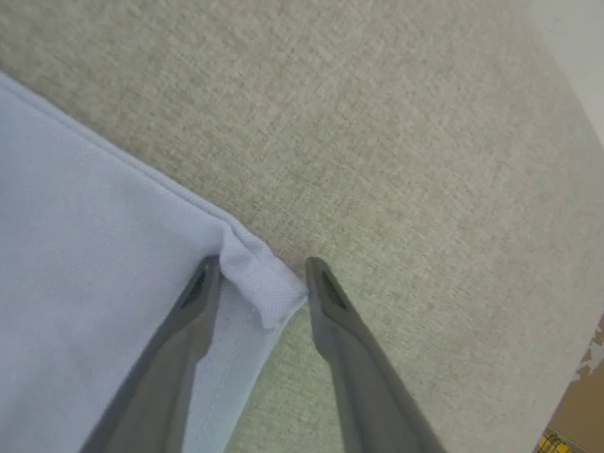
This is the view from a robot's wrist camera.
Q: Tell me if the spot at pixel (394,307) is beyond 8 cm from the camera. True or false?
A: True
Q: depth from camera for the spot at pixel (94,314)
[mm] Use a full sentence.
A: The camera is separated from the spot at pixel (94,314) by 81 mm.
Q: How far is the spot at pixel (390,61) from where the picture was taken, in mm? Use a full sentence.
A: The depth of the spot at pixel (390,61) is 116 mm.
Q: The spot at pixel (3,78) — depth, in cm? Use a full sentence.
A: The spot at pixel (3,78) is at a depth of 6.6 cm.
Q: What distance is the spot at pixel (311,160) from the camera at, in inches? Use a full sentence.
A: From the viewpoint of this photo, the spot at pixel (311,160) is 4.1 in away.
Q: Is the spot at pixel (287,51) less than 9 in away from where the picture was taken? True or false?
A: True
